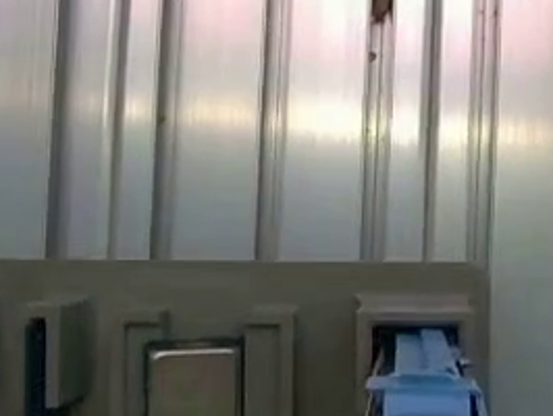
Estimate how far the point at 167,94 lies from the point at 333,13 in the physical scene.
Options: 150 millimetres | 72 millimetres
72 millimetres
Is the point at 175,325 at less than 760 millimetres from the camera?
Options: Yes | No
Yes
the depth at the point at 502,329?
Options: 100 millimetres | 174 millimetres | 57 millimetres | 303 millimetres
303 millimetres
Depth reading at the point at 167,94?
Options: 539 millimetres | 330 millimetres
330 millimetres
